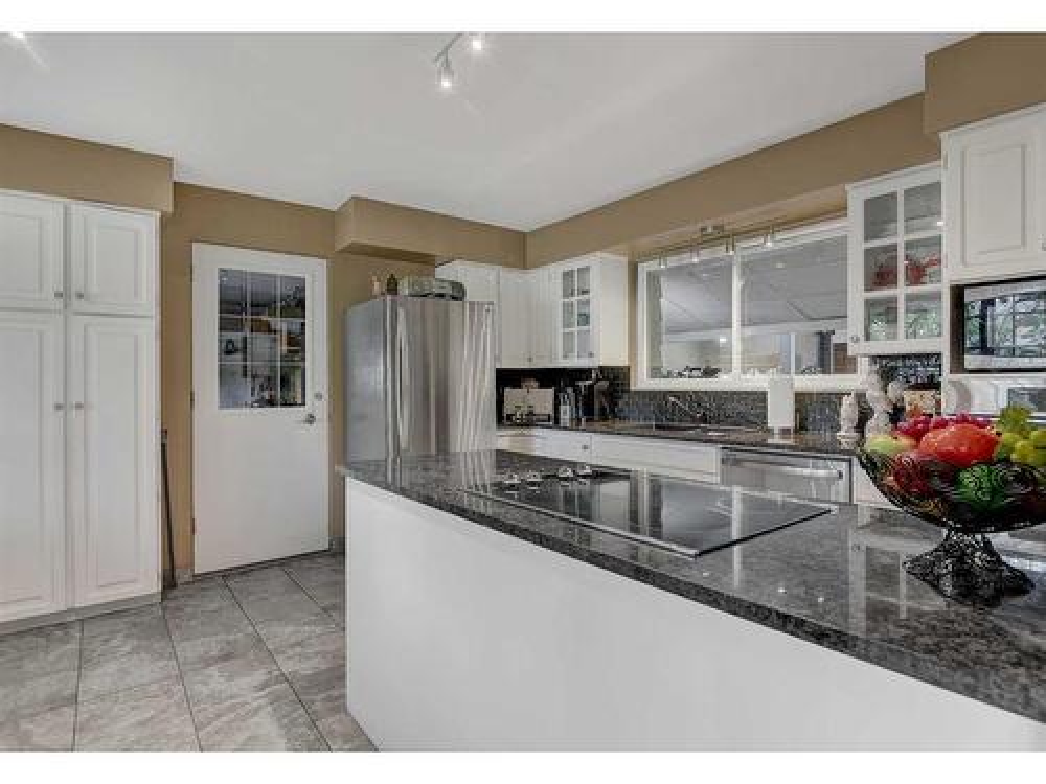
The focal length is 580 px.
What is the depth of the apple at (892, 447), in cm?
85.4
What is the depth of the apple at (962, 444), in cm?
77.2
